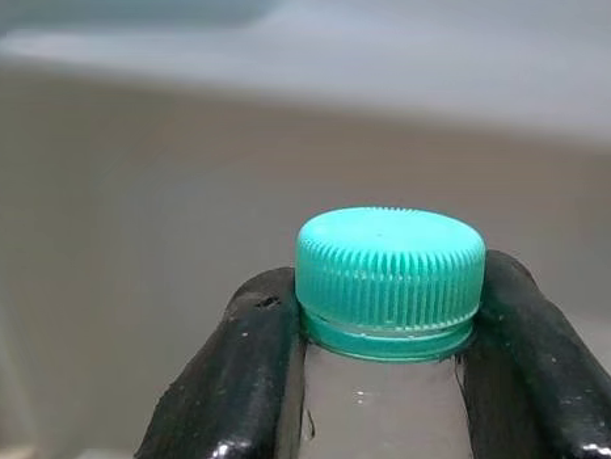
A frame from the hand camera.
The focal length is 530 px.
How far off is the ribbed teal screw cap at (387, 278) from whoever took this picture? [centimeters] 7.2 cm
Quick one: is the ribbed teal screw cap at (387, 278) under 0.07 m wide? yes
